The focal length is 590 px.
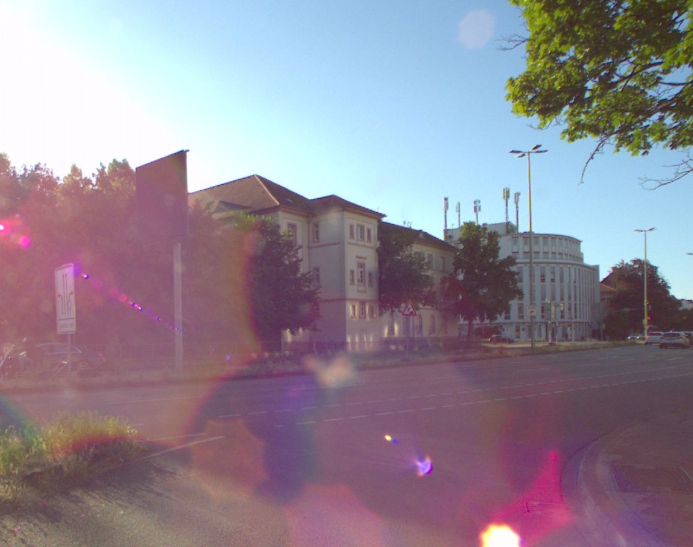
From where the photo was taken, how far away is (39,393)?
46.3 ft

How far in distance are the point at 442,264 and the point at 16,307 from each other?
58997 mm

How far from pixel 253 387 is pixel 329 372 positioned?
6.77 m

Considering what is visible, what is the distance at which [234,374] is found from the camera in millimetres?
19569

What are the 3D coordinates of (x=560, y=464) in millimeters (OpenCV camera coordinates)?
(2527, 2360, 8060)

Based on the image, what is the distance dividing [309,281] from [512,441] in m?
36.1

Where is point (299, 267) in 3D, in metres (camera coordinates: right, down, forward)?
(-4.60, -0.58, 54.51)

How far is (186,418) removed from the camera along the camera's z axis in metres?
10.4

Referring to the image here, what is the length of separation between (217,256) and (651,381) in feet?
103

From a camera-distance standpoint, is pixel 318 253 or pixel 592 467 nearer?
pixel 592 467

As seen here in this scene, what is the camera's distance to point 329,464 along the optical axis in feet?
24.2

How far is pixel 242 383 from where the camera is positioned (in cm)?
1784

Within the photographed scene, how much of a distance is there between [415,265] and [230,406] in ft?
149

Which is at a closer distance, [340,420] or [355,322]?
[340,420]

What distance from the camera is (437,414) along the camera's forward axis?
12.2 m

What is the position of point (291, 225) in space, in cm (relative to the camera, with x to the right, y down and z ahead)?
(-535, -423, 5441)

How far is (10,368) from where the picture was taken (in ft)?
56.4

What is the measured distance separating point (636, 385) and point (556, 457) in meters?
11.8

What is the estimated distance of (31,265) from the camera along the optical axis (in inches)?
1331

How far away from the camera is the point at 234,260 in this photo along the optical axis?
3851cm

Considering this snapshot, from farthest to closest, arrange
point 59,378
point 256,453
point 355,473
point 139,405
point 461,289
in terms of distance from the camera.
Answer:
point 461,289 > point 59,378 > point 139,405 > point 256,453 > point 355,473

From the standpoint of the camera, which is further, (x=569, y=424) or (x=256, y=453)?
(x=569, y=424)

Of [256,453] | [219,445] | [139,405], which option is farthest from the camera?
[139,405]
